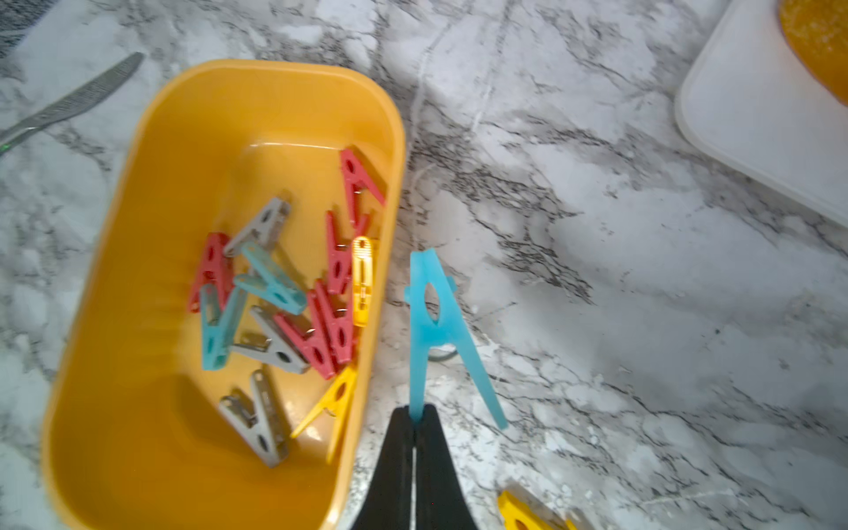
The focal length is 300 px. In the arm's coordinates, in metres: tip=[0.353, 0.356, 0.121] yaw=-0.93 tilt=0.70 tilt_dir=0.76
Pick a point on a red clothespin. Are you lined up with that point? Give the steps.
Red clothespin: at (216, 266)
Where the gripper would land if lowered straight down: (429, 377)
Error right in the picture ≈ -0.151 m
Error up in the picture ≈ 0.068 m
Picture right, in the arm's axes = (cos(yaw), sin(yaw)) = (cos(-0.93), sin(-0.93)) = (0.598, -0.802)
Picture up, in the arm's axes = (-sin(yaw), cos(yaw)) = (0.802, 0.598)
Move = error right * picture right + error up * picture up = -0.151 * (0.598, -0.802) + 0.068 * (0.802, 0.598) = (-0.036, 0.162) m
Target = tip + move = (0.353, 0.356) + (-0.036, 0.162) = (0.317, 0.518) m
Length of the move = sqrt((-0.036)^2 + 0.162^2) = 0.166 m
Lined up (within 0.02 m)? 0.166 >= 0.02, so no
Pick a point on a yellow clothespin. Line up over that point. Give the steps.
Yellow clothespin: at (363, 260)
Where the gripper would land if lowered straight down: (429, 377)
Error right in the picture ≈ -0.042 m
Error up in the picture ≈ 0.069 m
Picture right, in the arm's axes = (cos(yaw), sin(yaw)) = (cos(-0.93), sin(-0.93)) = (0.598, -0.802)
Picture up, in the arm's axes = (-sin(yaw), cos(yaw)) = (0.802, 0.598)
Move = error right * picture right + error up * picture up = -0.042 * (0.598, -0.802) + 0.069 * (0.802, 0.598) = (0.030, 0.075) m
Target = tip + move = (0.353, 0.356) + (0.030, 0.075) = (0.383, 0.431) m
Length of the move = sqrt(0.030^2 + 0.075^2) = 0.081 m
Lined up before moving (within 0.02 m)? 0.081 >= 0.02, so no
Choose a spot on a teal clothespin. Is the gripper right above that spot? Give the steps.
Teal clothespin: at (272, 285)
Where the gripper would land if lowered straight down: (429, 377)
Error right in the picture ≈ -0.106 m
Error up in the picture ≈ 0.054 m
Picture right, in the arm's axes = (cos(yaw), sin(yaw)) = (cos(-0.93), sin(-0.93)) = (0.598, -0.802)
Picture up, in the arm's axes = (-sin(yaw), cos(yaw)) = (0.802, 0.598)
Move = error right * picture right + error up * picture up = -0.106 * (0.598, -0.802) + 0.054 * (0.802, 0.598) = (-0.020, 0.117) m
Target = tip + move = (0.353, 0.356) + (-0.020, 0.117) = (0.333, 0.473) m
Length of the move = sqrt((-0.020)^2 + 0.117^2) = 0.119 m
Lined up (within 0.02 m)? 0.119 >= 0.02, so no
